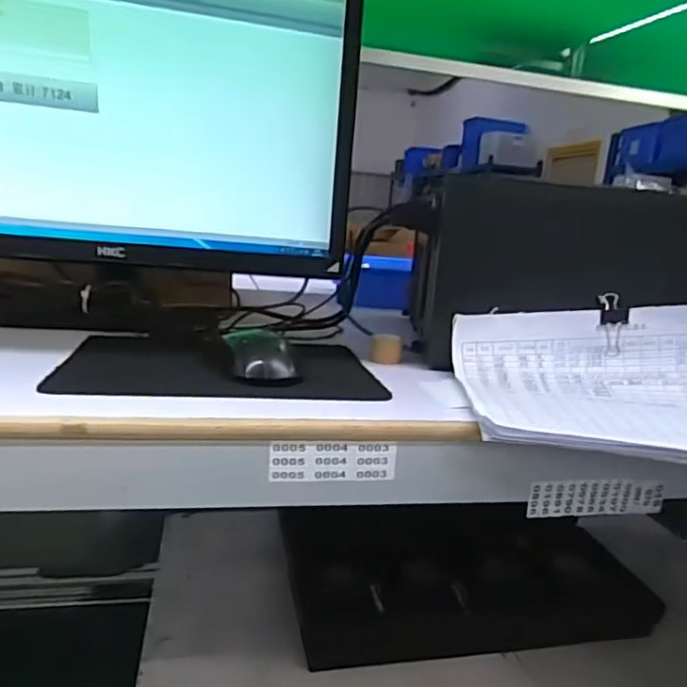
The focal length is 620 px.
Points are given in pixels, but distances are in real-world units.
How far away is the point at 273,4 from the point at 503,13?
1.673 m

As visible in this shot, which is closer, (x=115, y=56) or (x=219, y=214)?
(x=115, y=56)

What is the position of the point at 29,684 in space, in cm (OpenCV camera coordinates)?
(-37.0, 40.2, 68.8)

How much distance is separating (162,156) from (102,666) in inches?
24.07

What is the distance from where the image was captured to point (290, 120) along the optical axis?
0.706m

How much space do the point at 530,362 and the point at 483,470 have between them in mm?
148

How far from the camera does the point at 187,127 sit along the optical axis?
69.9 centimetres

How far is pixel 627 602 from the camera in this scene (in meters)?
0.780

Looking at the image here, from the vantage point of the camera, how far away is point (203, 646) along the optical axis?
2.348 ft

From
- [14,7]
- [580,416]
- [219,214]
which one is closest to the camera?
[580,416]

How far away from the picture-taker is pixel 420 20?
2.304 m

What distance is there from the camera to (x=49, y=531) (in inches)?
35.90

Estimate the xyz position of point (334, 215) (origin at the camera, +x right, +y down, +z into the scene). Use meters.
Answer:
(-0.009, -0.142, 0.733)

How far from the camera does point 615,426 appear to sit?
1.517 ft

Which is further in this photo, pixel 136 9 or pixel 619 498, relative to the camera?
pixel 136 9

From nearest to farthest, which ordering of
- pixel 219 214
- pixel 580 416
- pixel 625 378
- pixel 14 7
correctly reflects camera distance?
pixel 580 416 < pixel 625 378 < pixel 14 7 < pixel 219 214

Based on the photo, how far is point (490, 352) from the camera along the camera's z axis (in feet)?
1.897

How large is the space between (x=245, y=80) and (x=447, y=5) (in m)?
1.793

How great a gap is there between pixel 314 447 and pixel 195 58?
45.4 centimetres

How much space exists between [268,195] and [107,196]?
170mm

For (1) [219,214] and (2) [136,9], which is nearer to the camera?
(2) [136,9]

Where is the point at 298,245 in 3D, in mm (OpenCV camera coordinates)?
(-51, -108, 736)

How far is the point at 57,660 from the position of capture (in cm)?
71.7
